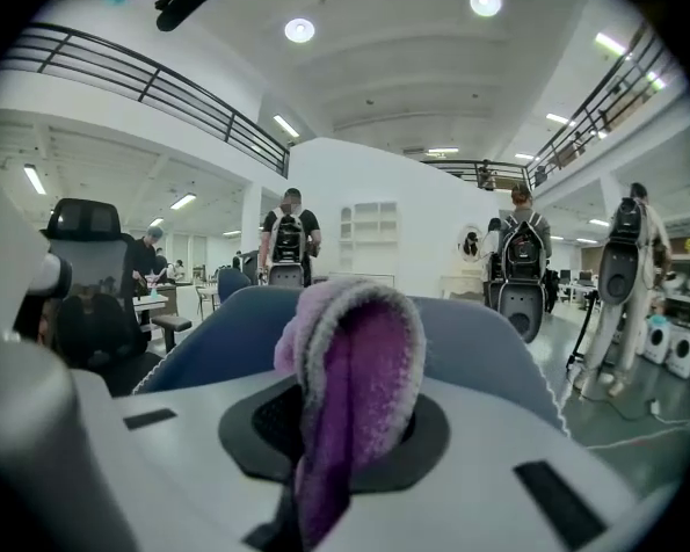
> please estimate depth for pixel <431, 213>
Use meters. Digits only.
2.400
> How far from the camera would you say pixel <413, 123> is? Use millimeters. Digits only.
4552
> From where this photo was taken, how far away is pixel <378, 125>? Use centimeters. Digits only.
490.5
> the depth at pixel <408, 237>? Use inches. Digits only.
98.5
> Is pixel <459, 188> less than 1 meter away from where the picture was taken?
no
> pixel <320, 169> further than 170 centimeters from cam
yes
